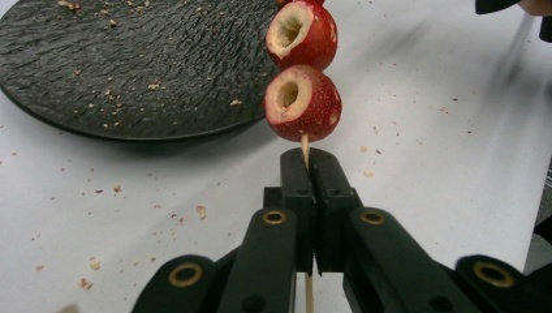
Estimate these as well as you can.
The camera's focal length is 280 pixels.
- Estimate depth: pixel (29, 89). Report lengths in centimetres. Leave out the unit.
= 15.2
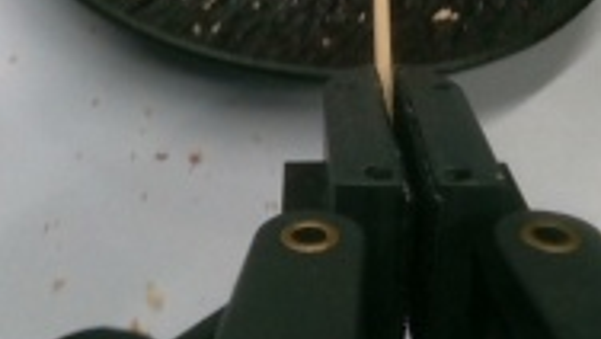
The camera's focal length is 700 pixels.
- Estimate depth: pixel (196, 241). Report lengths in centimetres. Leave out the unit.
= 17.1
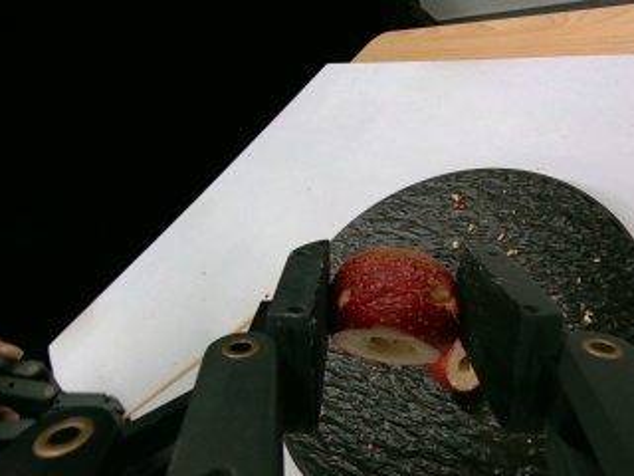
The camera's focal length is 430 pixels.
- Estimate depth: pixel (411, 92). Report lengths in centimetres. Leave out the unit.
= 42.6
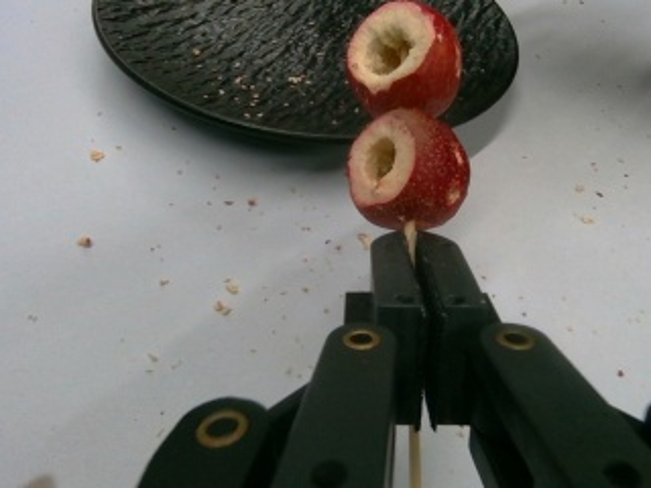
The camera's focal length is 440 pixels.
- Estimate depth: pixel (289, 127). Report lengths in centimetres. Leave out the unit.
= 16.8
